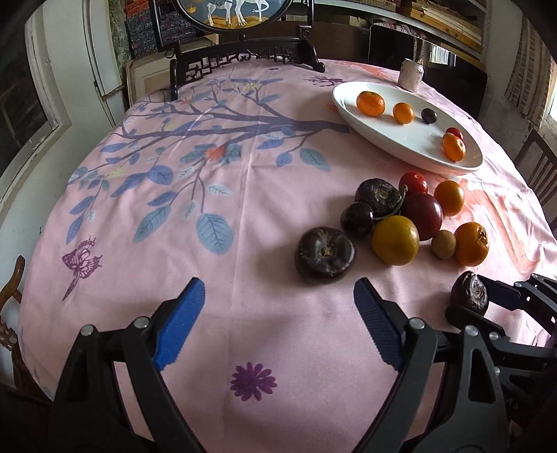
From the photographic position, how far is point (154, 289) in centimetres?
13.5

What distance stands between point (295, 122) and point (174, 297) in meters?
0.248

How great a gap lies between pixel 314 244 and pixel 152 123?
0.354 meters

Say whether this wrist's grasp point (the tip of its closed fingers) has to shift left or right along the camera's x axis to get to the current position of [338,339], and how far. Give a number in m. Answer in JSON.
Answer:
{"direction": "right", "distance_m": 0.038}

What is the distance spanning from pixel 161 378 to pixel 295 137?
10.05 inches

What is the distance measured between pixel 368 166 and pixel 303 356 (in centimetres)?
19.5

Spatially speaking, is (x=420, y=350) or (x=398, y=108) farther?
(x=398, y=108)

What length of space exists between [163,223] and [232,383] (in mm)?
140

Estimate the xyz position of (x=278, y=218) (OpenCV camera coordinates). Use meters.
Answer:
(0.000, -0.002, 0.173)

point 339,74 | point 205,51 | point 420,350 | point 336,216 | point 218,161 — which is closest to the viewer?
point 420,350

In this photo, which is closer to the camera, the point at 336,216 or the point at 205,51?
the point at 336,216

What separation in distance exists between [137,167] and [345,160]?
0.836 ft

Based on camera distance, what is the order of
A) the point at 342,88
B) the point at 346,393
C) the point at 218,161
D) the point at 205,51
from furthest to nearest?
1. the point at 205,51
2. the point at 342,88
3. the point at 218,161
4. the point at 346,393

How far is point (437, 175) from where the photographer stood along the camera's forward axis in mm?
211

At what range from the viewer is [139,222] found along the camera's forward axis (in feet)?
0.566

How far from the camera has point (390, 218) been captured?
0.137 m

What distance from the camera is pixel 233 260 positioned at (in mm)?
151

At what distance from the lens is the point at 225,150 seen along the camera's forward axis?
23.0 cm

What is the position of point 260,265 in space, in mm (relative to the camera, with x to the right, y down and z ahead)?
(-13, 31, 149)

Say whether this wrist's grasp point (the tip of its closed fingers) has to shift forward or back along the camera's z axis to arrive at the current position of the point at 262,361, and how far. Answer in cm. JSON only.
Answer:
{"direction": "back", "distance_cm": 2.3}

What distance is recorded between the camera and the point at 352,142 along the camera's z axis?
239mm

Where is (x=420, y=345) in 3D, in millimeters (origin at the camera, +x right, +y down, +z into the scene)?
(51, 45, 54)

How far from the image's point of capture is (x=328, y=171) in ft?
0.681

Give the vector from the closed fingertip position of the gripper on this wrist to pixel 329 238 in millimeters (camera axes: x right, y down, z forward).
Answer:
(34, -23, 9)

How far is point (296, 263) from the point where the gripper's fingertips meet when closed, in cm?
1.5

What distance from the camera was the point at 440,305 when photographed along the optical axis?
4.78 inches
